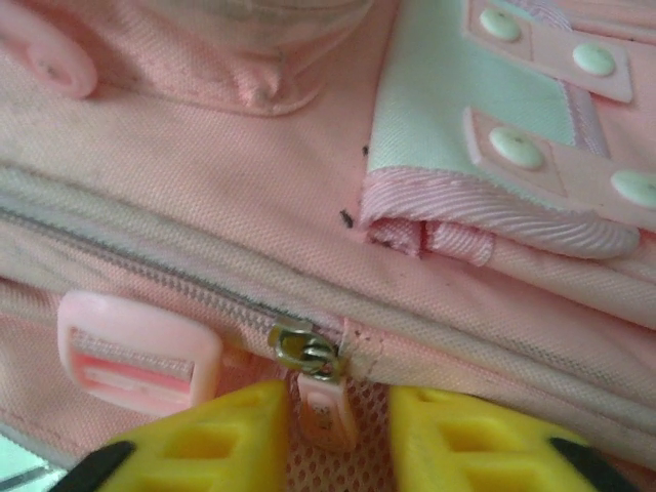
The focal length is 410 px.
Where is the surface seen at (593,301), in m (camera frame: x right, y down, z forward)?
(0.053, 0.010, 0.080)

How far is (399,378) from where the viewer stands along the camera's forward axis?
0.076 metres

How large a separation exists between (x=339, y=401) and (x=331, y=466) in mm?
18

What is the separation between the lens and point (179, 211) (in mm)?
73

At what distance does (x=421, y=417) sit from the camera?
70 mm

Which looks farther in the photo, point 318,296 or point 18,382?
point 18,382

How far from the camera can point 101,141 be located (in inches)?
3.07

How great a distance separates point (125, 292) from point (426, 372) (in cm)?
5.9

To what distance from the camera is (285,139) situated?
83 mm

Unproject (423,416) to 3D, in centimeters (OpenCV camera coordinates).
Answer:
(1.7, 2.9, 7.0)

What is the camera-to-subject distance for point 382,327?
0.072 meters

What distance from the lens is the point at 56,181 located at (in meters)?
0.074

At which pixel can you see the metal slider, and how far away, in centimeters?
(305,345), 7.4 centimeters

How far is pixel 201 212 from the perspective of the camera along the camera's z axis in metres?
0.073

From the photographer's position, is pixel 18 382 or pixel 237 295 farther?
pixel 18 382

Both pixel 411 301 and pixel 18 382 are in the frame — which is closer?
pixel 411 301

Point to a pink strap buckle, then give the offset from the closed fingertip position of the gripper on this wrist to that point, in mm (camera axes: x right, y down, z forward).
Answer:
[133, 350], offset (-39, -15, -17)
